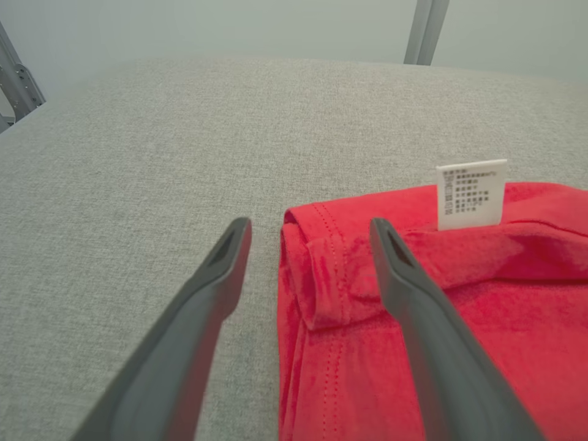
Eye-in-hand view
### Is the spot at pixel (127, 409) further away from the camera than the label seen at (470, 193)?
no

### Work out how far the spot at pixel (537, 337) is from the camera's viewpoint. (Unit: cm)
13.5 cm, roughly.

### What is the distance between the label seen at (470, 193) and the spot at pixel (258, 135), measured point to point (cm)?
Roughly 17.4 cm.

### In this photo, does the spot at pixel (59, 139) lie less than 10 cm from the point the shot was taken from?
no

